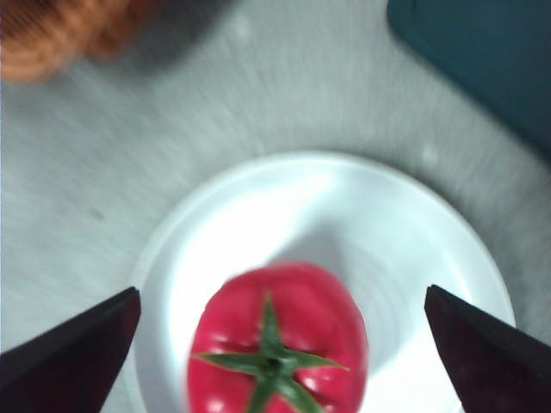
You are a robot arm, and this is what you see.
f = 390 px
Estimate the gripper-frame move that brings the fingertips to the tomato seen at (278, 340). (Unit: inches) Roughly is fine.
left 0 / down 1 / forward 0
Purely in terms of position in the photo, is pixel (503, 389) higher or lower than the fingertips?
lower
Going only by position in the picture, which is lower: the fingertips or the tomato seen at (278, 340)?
the tomato seen at (278, 340)
